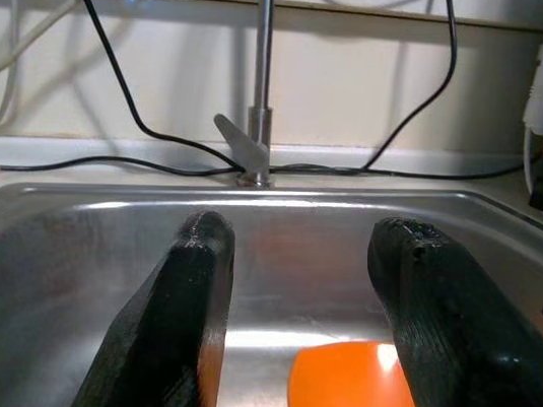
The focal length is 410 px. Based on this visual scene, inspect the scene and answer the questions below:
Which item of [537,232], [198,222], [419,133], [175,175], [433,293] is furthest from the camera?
[419,133]

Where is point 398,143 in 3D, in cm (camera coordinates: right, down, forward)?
(18.0, -8.5, 56.7)

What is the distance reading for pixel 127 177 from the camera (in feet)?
1.569

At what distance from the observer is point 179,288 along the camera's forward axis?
0.066 m

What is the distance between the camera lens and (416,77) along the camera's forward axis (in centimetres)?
53.7

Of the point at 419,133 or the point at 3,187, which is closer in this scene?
the point at 3,187

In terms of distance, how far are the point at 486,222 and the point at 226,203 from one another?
0.283m

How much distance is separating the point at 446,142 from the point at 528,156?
11.0 cm

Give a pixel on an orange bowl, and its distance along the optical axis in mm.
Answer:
(351, 396), 409 mm

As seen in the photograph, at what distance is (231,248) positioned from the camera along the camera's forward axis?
0.322 feet

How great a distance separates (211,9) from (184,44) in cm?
5.2

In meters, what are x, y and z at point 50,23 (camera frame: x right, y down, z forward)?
(-0.210, -0.171, 0.376)

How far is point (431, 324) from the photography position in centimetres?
6.9

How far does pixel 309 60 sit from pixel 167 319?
1.615 ft

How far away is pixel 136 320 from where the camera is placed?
6.2cm

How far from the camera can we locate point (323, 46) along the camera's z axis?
0.504 meters

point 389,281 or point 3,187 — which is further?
point 3,187

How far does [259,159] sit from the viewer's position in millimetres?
432
